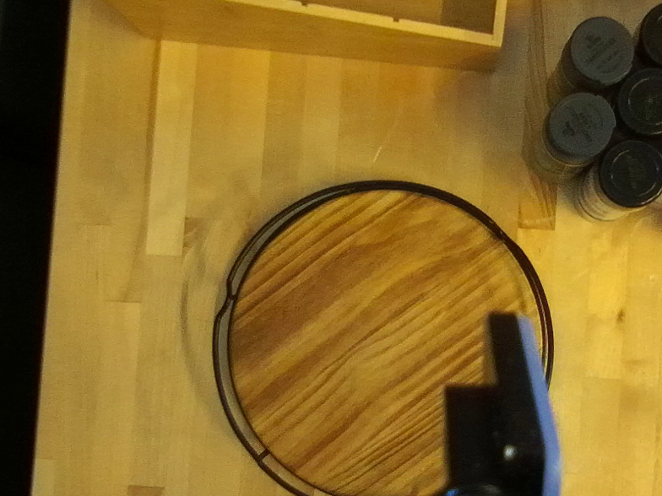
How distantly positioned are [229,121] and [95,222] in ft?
0.42

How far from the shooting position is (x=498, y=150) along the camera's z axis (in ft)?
2.19

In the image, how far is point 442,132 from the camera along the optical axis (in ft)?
2.21

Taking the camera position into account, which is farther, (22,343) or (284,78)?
(22,343)

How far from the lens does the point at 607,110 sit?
548 mm

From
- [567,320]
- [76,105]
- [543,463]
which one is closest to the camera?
[543,463]

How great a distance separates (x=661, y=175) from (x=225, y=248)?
32.4 cm

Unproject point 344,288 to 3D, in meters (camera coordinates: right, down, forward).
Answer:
(0.011, 0.030, 0.649)

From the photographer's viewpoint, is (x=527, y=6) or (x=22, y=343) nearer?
(x=527, y=6)

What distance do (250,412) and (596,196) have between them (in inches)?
11.45

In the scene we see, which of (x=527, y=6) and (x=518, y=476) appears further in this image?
(x=527, y=6)

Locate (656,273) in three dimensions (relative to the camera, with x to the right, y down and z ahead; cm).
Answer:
(24.6, 1.9, 64.8)

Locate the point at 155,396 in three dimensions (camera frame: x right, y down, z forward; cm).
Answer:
(-13.1, 11.4, 68.6)

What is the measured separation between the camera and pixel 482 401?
0.13 meters

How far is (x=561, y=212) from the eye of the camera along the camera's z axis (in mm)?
659

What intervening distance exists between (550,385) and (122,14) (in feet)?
1.35

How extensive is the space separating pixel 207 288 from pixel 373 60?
0.21m

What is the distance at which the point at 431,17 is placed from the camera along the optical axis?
67.2cm

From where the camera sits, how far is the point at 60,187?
0.70 m

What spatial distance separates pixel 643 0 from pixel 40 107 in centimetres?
63.7

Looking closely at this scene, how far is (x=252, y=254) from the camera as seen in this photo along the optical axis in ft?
2.17

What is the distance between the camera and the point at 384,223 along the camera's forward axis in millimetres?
649

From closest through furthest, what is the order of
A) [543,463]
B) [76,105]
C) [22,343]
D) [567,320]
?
1. [543,463]
2. [567,320]
3. [76,105]
4. [22,343]
